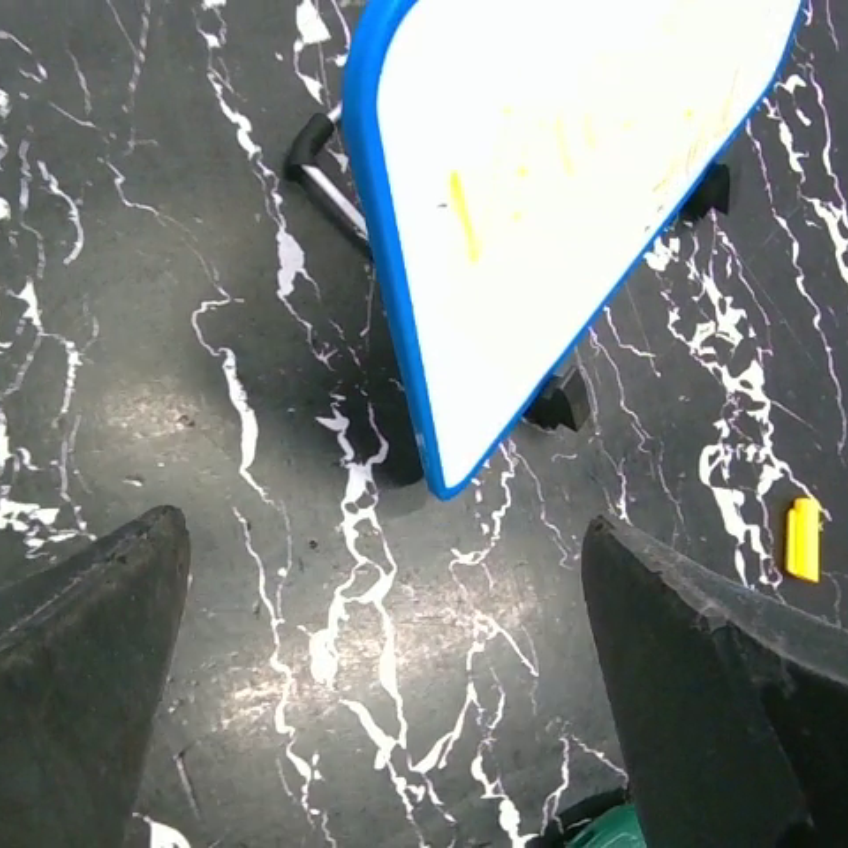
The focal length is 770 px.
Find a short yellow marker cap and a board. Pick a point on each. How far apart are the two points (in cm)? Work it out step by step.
Short yellow marker cap: pixel (806, 516), depth ≈ 39.2 cm
Board: pixel (541, 113), depth ≈ 19.5 cm
Gap in the image plane ≈ 21.5 cm
Depth gap = 39.2 − 19.5 = 19.7 cm
Total distance = √(gap in the image plane² + depth gap²) = √(21.5² + 19.7²) = 29.2 cm
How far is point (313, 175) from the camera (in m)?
0.320
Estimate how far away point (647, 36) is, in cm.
22.6
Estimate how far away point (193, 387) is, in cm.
30.0
